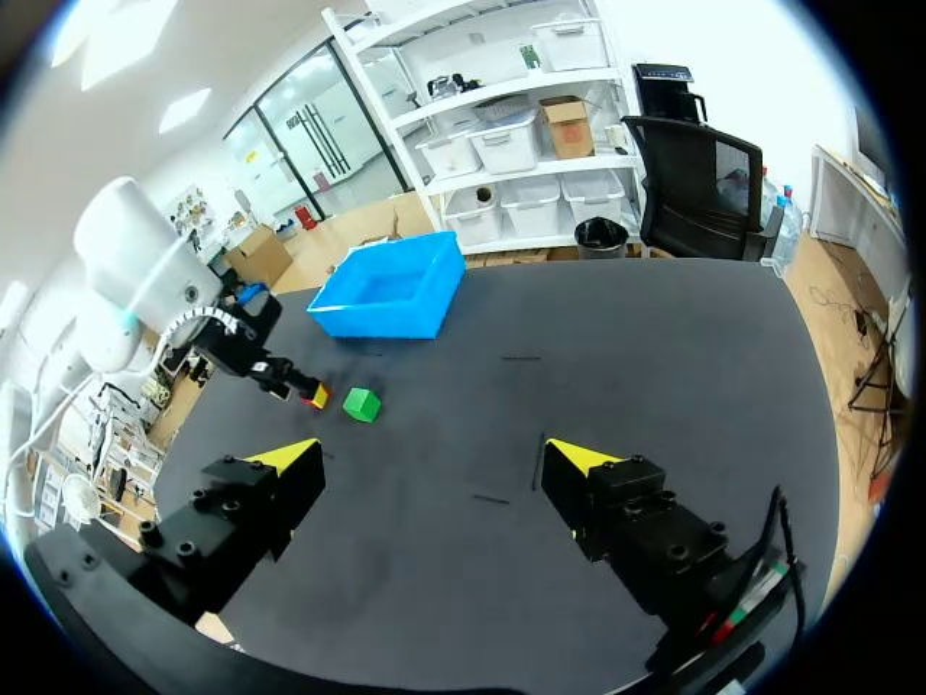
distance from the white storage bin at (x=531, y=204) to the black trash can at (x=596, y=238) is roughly 35.1 centimeters
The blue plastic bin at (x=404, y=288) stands 7.0 centimeters high.
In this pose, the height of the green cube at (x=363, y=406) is 2.8 centimeters.
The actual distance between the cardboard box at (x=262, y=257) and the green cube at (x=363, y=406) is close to 338.2 centimeters.
